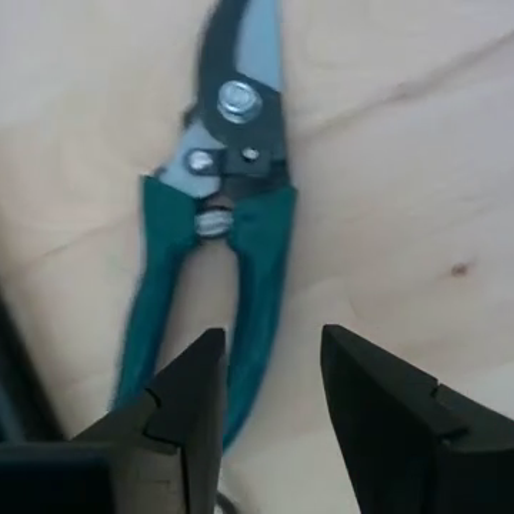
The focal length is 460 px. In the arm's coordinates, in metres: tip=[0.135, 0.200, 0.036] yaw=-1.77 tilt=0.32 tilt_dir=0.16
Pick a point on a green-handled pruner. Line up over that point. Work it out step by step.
Green-handled pruner: pixel (227, 169)
Spot straight below the gripper: (272, 317)
Offset right in the image ≈ -0.013 m
Offset up in the image ≈ 0.046 m
Image right, in the arm's axes = (cos(yaw), sin(yaw)) = (cos(-1.77), sin(-1.77)) = (-0.198, -0.980)
Image up, in the arm's axes = (-sin(yaw), cos(yaw)) = (0.980, -0.198)
Move = offset right × image right + offset up × image up = -0.013 × (-0.198, -0.980) + 0.046 × (0.980, -0.198) = (0.048, 0.004) m
Goal = tip + move = (0.135, 0.200) + (0.048, 0.004) = (0.183, 0.204) m
Distance to move = √(0.048² + 0.004²) = 0.048 m
Already lined up (within 0.02 m)? 0.048 ≥ 0.02, so no
